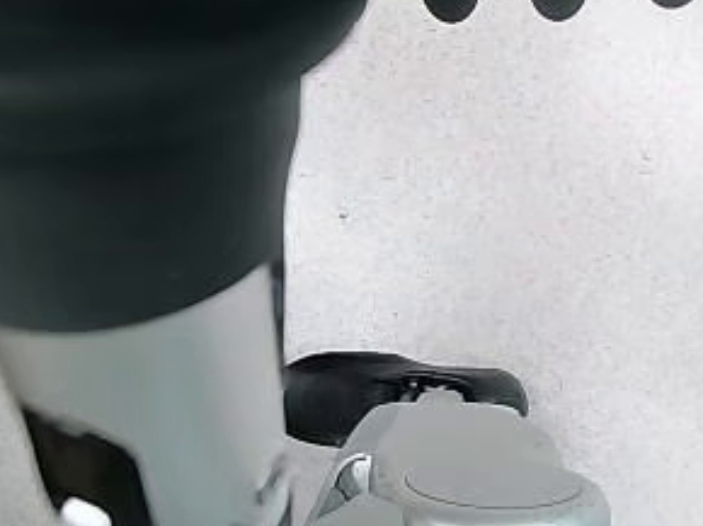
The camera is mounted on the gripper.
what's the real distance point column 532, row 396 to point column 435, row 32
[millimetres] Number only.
289
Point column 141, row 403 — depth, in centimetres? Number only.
7.1
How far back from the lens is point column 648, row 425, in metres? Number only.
0.537
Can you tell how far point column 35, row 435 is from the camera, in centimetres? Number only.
7.6
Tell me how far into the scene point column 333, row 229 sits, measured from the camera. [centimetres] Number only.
59.5
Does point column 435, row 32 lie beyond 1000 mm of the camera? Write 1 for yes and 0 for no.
0
